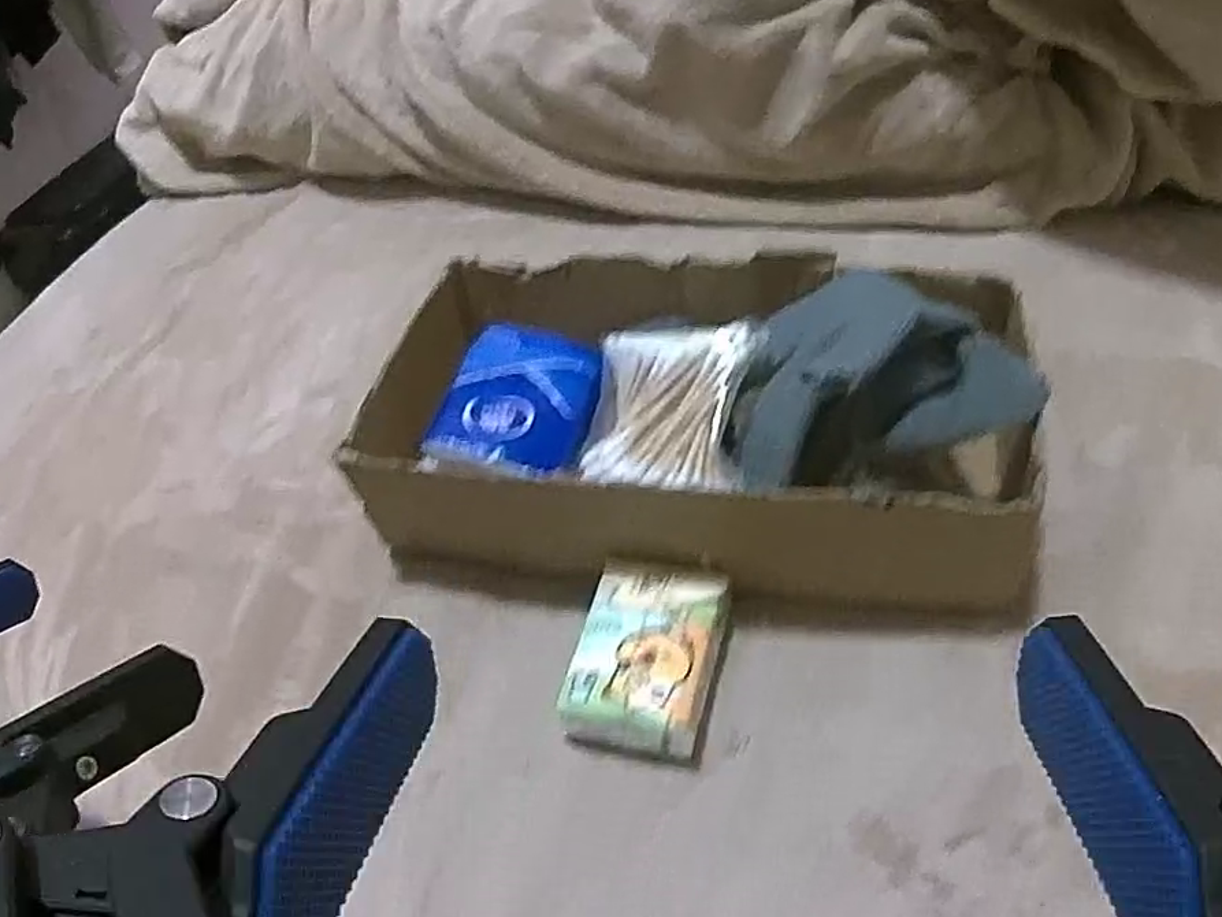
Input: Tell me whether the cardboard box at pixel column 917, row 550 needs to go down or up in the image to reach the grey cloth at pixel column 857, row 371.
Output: up
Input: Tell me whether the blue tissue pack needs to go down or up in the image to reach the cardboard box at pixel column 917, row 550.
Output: down
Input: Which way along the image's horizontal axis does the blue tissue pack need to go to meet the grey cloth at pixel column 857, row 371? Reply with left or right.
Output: right
